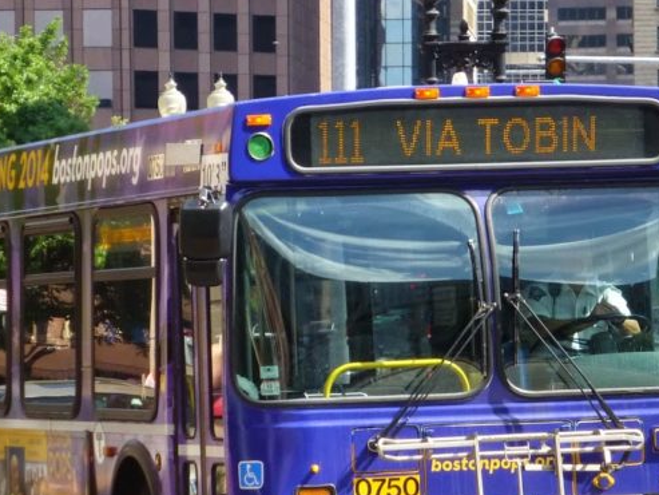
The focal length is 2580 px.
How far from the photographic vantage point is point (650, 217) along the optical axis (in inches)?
497

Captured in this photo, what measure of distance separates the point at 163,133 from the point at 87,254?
1.30 m

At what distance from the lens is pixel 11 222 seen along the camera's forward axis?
606 inches

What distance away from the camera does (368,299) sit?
12.1 meters

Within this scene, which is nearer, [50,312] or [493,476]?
[493,476]

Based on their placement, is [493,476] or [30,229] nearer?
[493,476]

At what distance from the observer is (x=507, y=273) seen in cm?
1232

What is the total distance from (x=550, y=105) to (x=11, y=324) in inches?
160

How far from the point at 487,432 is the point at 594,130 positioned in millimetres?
1645

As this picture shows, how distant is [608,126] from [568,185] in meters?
0.37

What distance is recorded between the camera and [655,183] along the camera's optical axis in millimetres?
12730

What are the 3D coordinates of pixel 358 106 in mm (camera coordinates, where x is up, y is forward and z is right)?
(679, 12432, 142)

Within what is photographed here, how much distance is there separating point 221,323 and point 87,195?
2208mm

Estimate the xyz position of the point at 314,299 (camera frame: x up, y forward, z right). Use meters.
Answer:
(-0.24, 12.06, -0.07)

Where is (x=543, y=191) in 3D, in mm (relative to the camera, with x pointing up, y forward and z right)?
(270, 12555, 1040)

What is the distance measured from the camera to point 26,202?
15131mm

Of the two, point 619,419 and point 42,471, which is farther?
point 42,471

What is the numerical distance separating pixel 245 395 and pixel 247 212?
87 cm

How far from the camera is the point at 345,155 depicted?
40.5 ft

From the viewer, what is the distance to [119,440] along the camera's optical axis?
44.6ft

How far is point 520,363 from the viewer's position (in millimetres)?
12295
